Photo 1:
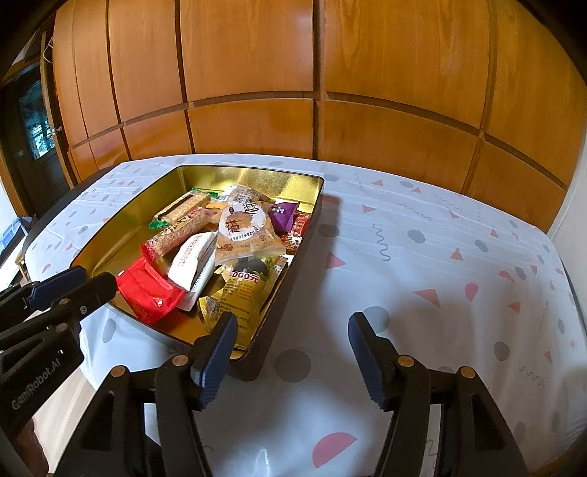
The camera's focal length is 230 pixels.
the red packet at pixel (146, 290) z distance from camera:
0.21 m
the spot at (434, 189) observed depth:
0.42 m
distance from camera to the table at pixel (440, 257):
0.27 m
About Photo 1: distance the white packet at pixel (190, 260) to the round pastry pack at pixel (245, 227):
0.07 m
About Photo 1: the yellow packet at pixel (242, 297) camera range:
0.19 m
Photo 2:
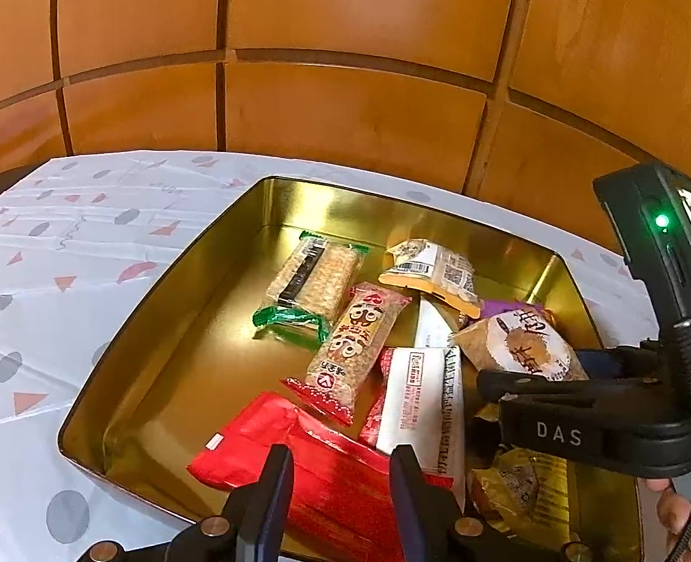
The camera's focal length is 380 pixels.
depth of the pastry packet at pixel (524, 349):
0.20 m
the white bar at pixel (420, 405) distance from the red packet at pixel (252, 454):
0.09 m
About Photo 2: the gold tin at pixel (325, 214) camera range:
0.34 m
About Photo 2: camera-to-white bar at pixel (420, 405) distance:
0.19 m
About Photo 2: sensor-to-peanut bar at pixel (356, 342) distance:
0.21 m
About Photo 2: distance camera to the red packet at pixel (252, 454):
0.16 m
